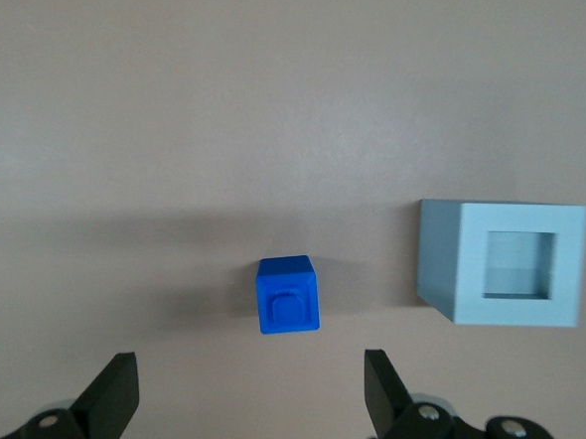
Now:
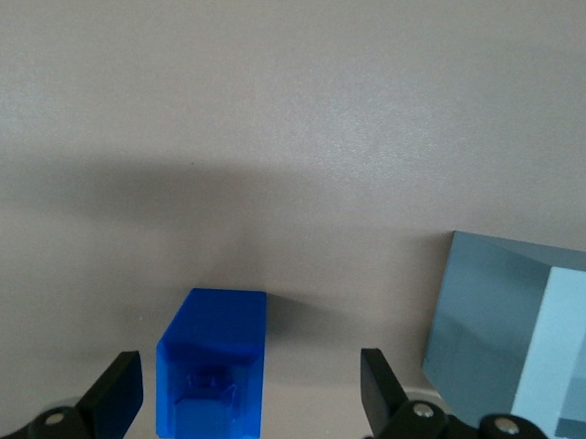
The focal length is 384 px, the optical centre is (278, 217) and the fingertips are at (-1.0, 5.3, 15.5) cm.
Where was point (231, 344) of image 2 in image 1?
[297, 273]
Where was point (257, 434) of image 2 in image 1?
[318, 325]
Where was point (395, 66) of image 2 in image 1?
[367, 103]
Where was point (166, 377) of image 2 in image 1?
[263, 294]
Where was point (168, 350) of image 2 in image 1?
[262, 279]
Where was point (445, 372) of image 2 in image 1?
[427, 287]
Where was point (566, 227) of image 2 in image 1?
[493, 187]
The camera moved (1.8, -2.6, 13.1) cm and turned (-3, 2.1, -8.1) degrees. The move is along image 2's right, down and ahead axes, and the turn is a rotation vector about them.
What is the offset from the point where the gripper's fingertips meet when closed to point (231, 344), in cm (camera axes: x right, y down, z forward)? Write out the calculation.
Match in image 1: (297, 273)
Lens distortion: small
Corrected for the turn = (297, 273) rotated by (3, -2.1, 8.1) degrees = (276, 254)
Shift in y = 254 - 344 = -90 px
Pixels from centre = 254 - 217 = 37 px
Depth = (focal length * move down - pixels from centre * move ahead) / shift = (384 * (-2.6) - 37 * 13.1) / (-90) = (-998.4 - 484.7) / (-90) = -1483.1 / (-90) = 16.5 cm
Right of the camera = (x - centre x) * depth / focal length = (231 - 278) * 16.5 / 384 = -2.0 cm
Down from the camera = (y - centre y) * depth / focal length = (344 - 217) * 16.5 / 384 = 5.5 cm
From the fingertips = (right, down, depth) - fingertips = (-2.0, 5.5, 16.5) - (-1.0, 5.3, 15.5) = (-1.0, 0.2, 1.0) cm
Between the fingers? maybe
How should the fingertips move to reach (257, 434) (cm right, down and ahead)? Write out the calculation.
Match in image 1: (318, 325)
Lens distortion: small
Corrected for the turn = (318, 325) rotated by (3, -2.1, 8.1) degrees = (289, 307)
Shift in y = 307 - 434 = -127 px
Pixels from centre = 307 - 217 = 90 px
Depth = (focal length * move down - pixels from centre * move ahead) / shift = (384 * (-2.6) - 90 * 13.1) / (-127) = (-998.4 - 1179) / (-127) = -2177.4 / (-127) = 17.1 cm
Right of the camera = (x - centre x) * depth / focal length = (257 - 278) * 17.1 / 384 = -0.9 cm
Down from the camera = (y - centre y) * depth / focal length = (434 - 217) * 17.1 / 384 = 9.7 cm
From the fingertips = (right, down, depth) - fingertips = (-0.9, 9.7, 17.1) - (-1.0, 5.3, 15.5) = (0.1, 4.4, 1.6) cm
Between the fingers? no
